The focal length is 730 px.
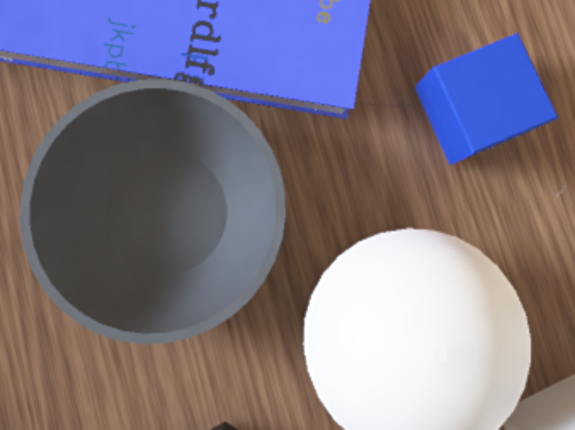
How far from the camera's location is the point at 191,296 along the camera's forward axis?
24.6cm

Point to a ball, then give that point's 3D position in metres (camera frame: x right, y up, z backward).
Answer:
(417, 344), at (0.034, -0.033, -0.194)

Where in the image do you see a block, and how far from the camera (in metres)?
(485,99), 0.233 metres

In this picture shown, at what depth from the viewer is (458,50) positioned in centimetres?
26.5

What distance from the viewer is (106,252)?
0.252 metres

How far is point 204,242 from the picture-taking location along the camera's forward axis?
0.255 meters

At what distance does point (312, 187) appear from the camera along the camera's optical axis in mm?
261

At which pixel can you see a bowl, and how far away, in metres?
[152,211], 0.255 metres
